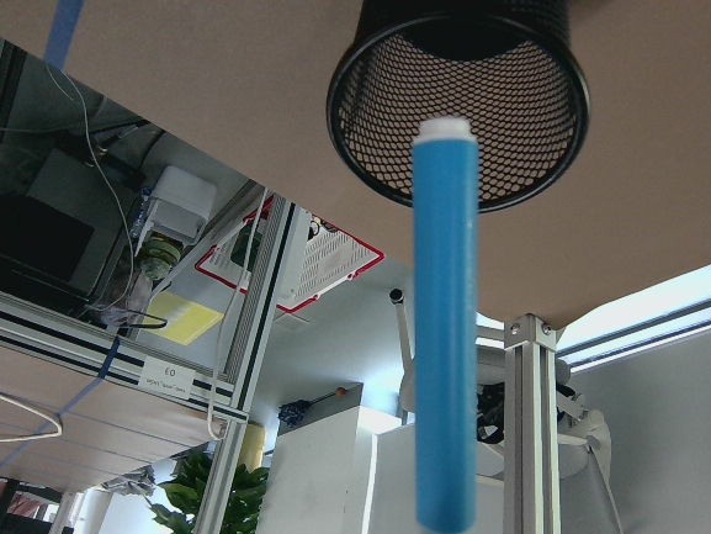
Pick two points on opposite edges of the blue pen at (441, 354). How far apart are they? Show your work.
Actual span ≈ 1.2 cm
Opposite edges: (415, 354), (476, 354)
Apparent span = 476 - 415 = 61 px
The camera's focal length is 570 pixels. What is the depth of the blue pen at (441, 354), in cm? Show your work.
Depth = focal length · actual span / apparent span = 570 · 1.2 / 61 = 11.2 cm
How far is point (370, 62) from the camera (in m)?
0.23
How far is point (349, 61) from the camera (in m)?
0.18
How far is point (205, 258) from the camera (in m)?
1.67
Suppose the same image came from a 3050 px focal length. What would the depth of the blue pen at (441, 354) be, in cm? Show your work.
Depth = focal length · actual span / apparent span = 3050 · 1.2 / 61 = 60.0 cm
